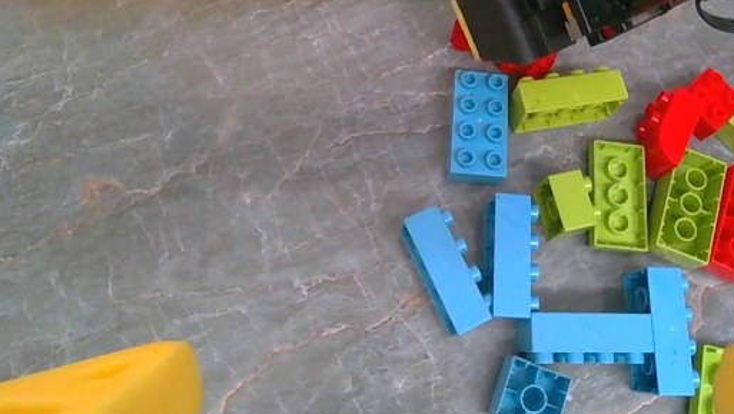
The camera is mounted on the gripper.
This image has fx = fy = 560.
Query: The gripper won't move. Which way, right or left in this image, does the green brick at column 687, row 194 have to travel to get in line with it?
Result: left
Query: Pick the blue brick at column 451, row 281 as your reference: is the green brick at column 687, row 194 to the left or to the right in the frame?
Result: right
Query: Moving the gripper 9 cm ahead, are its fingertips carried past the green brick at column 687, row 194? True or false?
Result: false
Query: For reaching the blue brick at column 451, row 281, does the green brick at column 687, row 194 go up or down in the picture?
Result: down
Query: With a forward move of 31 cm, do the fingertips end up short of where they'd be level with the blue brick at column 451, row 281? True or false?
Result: false
